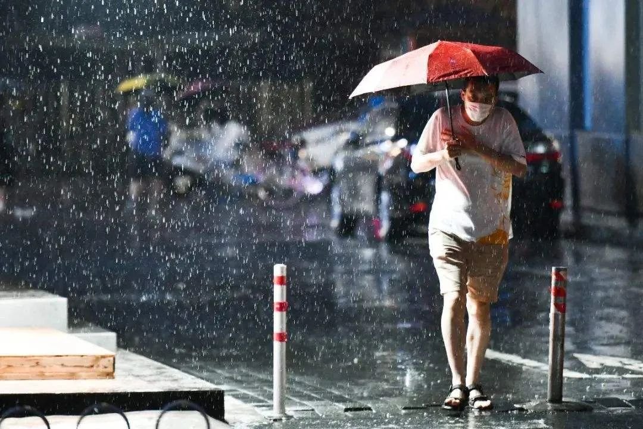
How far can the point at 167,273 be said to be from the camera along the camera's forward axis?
31281mm

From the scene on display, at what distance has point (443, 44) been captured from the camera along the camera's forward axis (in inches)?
631

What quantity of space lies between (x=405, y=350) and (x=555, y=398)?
502cm

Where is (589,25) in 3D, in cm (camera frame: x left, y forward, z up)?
(-505, 5569, 355)

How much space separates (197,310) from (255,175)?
126ft

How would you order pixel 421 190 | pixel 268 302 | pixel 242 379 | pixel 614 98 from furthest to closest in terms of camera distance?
1. pixel 614 98
2. pixel 421 190
3. pixel 268 302
4. pixel 242 379

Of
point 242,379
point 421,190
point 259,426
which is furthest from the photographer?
point 421,190

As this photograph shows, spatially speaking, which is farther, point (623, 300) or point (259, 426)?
point (623, 300)

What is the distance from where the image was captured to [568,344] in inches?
857

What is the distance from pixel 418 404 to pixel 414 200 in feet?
68.6

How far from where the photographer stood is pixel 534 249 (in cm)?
3662

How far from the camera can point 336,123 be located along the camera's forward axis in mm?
73437

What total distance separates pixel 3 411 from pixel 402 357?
633 centimetres

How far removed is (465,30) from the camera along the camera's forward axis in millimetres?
73312

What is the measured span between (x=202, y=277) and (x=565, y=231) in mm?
14464

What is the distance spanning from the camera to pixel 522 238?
3953 cm

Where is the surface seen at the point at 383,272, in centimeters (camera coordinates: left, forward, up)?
(-65, 3083, -60)

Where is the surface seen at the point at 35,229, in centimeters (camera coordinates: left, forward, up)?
(420, 4341, -22)

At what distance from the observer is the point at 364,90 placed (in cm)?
1644

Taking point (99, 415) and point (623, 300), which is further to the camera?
point (623, 300)

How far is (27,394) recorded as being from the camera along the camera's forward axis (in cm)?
1448

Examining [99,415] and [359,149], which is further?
[359,149]

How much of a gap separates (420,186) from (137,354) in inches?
719
